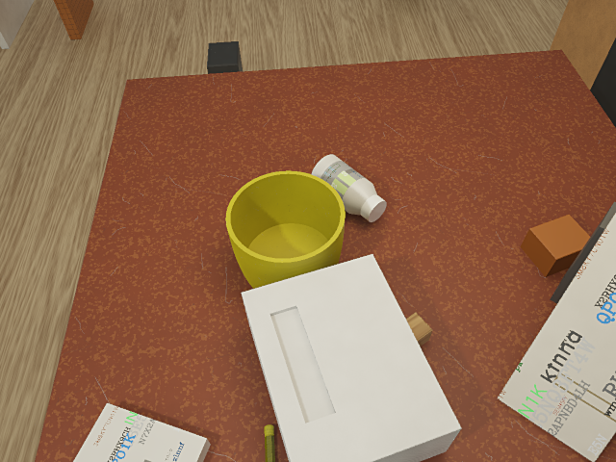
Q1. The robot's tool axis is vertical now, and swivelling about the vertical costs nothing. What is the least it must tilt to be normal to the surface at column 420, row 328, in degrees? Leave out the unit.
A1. 0

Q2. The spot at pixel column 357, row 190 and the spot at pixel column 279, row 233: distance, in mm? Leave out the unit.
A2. 104

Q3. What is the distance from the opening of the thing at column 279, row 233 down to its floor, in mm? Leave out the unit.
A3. 78

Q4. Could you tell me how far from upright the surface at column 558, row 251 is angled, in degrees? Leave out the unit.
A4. 89

